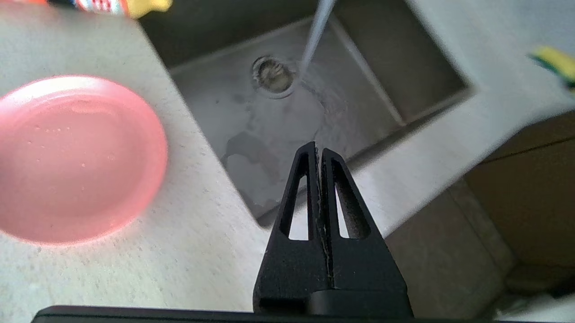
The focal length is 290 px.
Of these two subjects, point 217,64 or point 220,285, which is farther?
point 217,64

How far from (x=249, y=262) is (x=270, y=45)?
55.0cm

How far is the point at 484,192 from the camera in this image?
144.6cm

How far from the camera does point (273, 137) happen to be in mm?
657

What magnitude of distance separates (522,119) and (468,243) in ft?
3.549

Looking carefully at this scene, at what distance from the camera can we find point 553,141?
110.3cm

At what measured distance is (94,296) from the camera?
31.7 centimetres

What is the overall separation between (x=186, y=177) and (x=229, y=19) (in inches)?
15.62

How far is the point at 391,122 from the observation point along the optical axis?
753 millimetres

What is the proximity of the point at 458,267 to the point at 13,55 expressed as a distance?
1655 millimetres

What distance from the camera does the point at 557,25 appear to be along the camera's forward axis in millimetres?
523

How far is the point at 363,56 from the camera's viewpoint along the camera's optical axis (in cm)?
75.7

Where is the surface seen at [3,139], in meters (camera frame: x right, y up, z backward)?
(-0.322, 0.030, -0.326)

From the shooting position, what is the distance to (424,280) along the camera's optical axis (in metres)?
1.315

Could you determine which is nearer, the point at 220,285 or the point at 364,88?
the point at 220,285

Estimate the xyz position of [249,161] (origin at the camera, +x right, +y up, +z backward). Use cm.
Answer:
(-8.2, 0.9, -62.8)

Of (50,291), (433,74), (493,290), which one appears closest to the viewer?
(50,291)

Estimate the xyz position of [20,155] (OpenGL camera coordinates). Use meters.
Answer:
(-0.305, 0.012, -0.329)

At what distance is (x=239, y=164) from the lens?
0.620 metres

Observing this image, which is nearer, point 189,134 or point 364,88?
point 189,134

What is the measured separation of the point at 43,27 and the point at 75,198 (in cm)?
23.3

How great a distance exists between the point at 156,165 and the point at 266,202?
0.295 meters

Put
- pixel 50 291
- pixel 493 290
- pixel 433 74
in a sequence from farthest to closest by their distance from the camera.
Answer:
pixel 493 290 > pixel 433 74 > pixel 50 291
